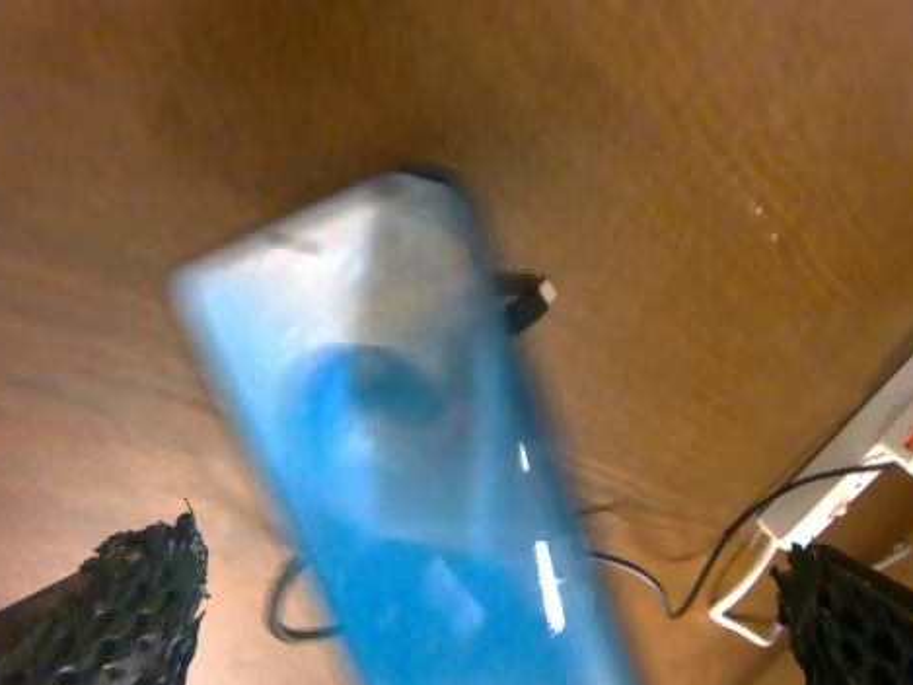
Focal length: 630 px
how far from the white adapter located at (908, 431) are the gripper tips right now
=> Around 16.6 inches.
